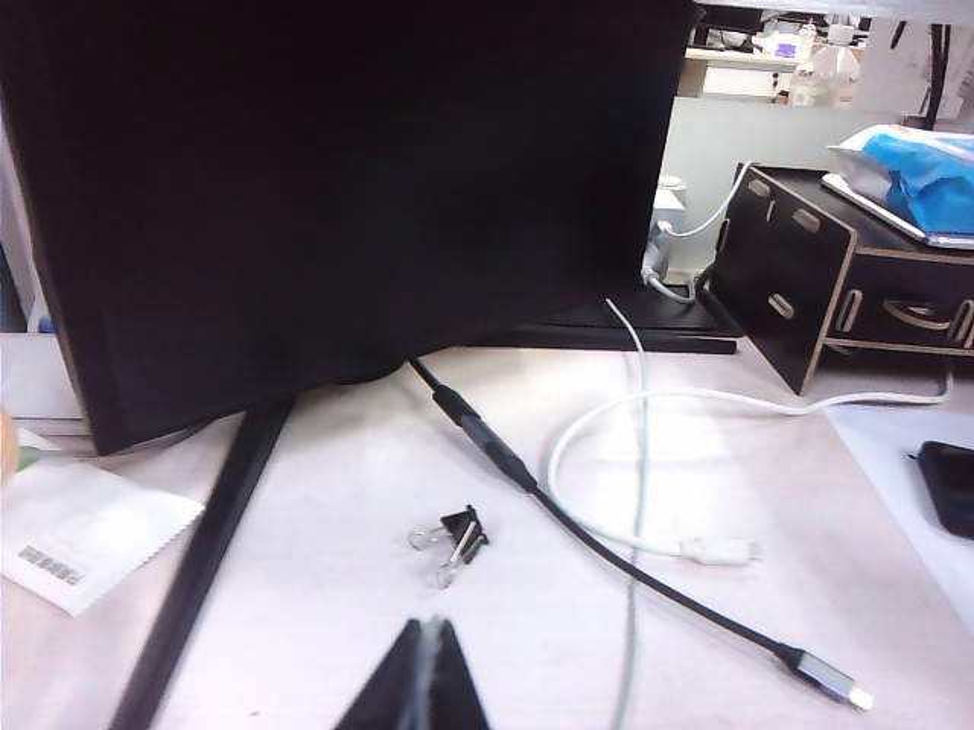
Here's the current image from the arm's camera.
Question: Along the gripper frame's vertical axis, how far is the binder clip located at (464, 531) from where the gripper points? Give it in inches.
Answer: Down 5.5 in.

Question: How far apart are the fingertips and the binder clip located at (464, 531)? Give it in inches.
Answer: About 8.9 in.

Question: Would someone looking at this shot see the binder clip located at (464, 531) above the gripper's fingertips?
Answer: Yes.

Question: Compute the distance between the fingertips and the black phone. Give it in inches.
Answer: About 16.4 in.

